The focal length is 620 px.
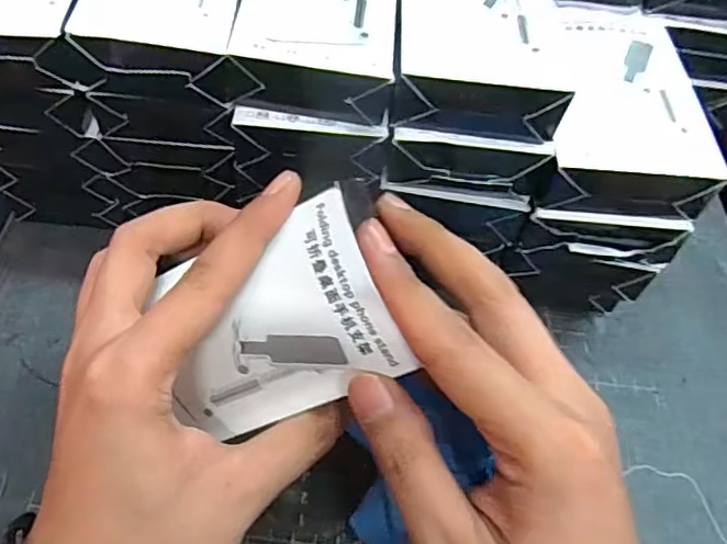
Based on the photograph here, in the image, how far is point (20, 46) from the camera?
0.821 ft

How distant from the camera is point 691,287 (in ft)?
1.31

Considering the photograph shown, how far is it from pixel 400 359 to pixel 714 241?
302mm

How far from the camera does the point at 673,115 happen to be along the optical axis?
0.984 ft

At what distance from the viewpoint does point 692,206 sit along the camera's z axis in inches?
11.70

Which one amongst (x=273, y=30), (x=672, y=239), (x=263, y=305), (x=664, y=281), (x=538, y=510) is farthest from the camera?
(x=664, y=281)

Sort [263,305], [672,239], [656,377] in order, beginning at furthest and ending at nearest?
[656,377] > [672,239] > [263,305]

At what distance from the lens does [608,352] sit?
0.36m

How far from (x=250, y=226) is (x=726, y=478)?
26.7 cm

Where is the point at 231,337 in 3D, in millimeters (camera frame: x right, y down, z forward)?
(-49, 24, 219)

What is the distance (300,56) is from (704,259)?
291 mm

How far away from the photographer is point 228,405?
0.23 m

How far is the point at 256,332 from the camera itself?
0.706ft

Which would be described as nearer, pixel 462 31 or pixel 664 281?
pixel 462 31

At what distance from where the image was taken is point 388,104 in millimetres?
278

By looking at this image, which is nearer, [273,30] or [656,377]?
[273,30]

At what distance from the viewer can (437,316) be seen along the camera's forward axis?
0.20 meters

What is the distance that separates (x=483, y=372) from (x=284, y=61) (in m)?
0.15

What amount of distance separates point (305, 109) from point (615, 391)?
0.717ft

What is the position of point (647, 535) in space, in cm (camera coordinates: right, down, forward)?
(12.6, 12.0, 30.4)

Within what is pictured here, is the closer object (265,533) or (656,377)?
(265,533)

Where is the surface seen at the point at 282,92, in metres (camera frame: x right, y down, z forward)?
(-0.037, -0.078, 0.268)

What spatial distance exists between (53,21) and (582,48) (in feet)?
0.80
